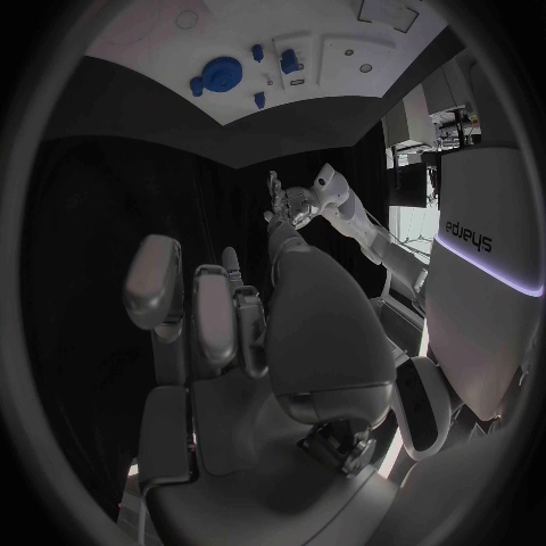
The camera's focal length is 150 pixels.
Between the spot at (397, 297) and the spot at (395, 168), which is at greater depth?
The spot at (397, 297) is the more distant one.
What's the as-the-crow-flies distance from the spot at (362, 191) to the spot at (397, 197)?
That's roughly 401 millimetres.
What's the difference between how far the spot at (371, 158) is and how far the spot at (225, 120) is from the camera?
Around 874 millimetres, I think.
